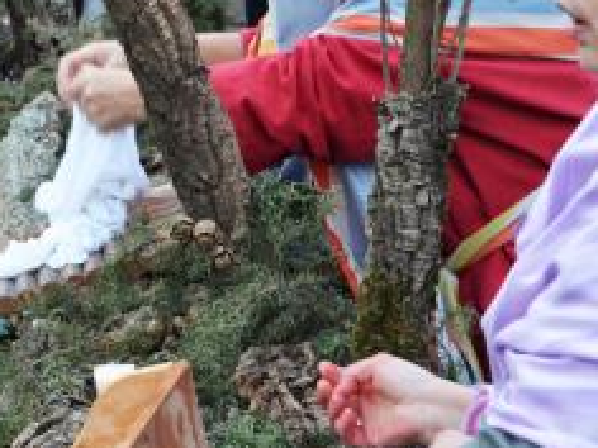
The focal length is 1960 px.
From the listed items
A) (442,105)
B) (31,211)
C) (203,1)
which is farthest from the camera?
(203,1)

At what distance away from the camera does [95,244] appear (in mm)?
4601

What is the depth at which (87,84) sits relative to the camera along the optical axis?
4284mm

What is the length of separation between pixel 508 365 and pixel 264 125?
1.95 meters

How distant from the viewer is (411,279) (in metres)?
3.49

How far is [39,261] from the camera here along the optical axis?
15.1 ft

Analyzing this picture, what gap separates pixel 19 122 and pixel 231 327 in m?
2.25

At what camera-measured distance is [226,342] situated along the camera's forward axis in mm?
4073

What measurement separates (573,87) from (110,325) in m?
1.21

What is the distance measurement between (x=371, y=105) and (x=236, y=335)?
0.58 metres

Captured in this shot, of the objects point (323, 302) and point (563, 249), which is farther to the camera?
point (323, 302)

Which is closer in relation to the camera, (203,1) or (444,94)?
(444,94)

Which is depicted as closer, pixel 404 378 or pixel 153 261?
pixel 404 378

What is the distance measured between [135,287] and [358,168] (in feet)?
2.43

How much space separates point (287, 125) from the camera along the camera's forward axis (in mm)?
4013

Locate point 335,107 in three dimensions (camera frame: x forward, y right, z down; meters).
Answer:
(3.92, 0.07, -0.23)

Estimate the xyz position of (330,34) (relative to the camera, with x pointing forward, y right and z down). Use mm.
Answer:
(3933, 63, -381)

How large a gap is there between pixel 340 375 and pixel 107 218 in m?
2.27

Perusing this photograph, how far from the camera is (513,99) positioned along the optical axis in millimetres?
3778

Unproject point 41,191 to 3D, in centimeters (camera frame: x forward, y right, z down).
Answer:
(474, -63, -8)

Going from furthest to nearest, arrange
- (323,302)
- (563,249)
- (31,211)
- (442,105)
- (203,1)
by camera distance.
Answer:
(203,1), (31,211), (323,302), (442,105), (563,249)

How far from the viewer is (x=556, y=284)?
2.04 metres

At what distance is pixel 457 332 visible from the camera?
3586mm
